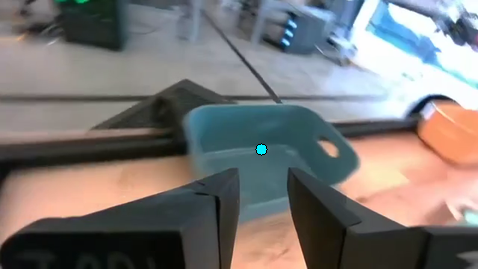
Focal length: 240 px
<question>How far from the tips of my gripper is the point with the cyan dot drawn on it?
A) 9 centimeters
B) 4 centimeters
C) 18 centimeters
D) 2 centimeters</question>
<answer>C) 18 centimeters</answer>
